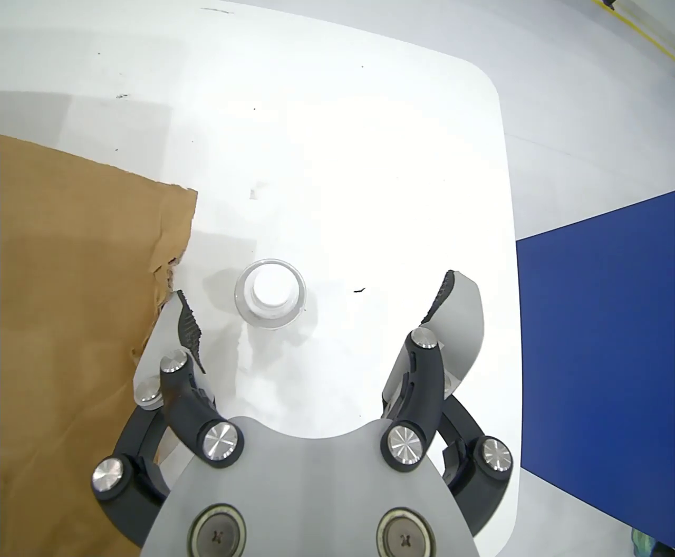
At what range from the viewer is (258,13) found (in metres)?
0.273

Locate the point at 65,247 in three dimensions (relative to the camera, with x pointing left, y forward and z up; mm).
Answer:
(189, 192, 23)

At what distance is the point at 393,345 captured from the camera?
24.7cm

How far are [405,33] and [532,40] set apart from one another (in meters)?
0.904

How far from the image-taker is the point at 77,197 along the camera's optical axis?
7.94 inches

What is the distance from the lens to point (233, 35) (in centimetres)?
26.3

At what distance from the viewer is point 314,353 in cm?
23.3

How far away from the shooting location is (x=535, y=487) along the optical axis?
93.0 centimetres

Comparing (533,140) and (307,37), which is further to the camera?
(533,140)

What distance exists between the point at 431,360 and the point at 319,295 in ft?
0.557

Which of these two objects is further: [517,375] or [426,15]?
[426,15]

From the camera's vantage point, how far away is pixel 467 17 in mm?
1276

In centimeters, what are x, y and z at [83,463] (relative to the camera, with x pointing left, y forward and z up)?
(16.9, 18.2, -13.5)

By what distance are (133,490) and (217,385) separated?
16.1 centimetres

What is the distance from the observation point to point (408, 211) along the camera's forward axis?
0.271m

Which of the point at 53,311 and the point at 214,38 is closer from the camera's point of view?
the point at 53,311

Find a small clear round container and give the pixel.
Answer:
(269, 301)

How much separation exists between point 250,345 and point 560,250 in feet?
2.465
